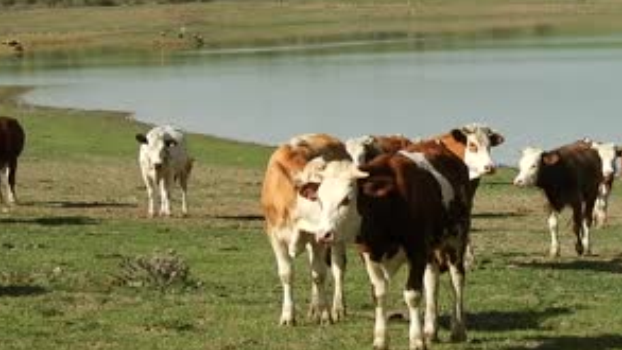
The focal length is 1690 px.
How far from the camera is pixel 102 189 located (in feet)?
112

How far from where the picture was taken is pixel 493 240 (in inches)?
1038

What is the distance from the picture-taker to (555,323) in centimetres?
1778

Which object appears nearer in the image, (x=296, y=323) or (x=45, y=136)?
(x=296, y=323)

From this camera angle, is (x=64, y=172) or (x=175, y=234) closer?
(x=175, y=234)

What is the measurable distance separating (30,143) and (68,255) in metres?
22.9

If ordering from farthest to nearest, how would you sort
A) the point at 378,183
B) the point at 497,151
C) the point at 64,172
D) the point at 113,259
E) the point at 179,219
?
the point at 497,151 > the point at 64,172 > the point at 179,219 > the point at 113,259 > the point at 378,183

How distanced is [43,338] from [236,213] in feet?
44.9

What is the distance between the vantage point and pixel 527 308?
18778 mm

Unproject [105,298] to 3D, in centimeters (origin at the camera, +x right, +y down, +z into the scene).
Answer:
(-231, 138, 1934)

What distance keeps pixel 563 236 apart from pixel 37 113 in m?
34.2

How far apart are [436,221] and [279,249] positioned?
7.41ft

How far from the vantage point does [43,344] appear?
16.4 metres

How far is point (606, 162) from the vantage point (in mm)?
30492

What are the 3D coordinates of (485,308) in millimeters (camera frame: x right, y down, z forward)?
(1940, 1494, 18845)

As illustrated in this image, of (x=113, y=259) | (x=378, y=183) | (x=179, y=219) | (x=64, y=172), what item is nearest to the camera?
(x=378, y=183)

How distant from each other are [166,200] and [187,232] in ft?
9.37

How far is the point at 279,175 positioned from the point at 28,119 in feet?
124

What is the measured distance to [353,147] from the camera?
843 inches

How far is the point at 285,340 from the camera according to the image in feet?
54.7

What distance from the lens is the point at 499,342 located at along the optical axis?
1666cm

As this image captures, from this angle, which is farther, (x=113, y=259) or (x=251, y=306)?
(x=113, y=259)

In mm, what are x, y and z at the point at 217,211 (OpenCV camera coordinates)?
(-1671, 647, 30691)
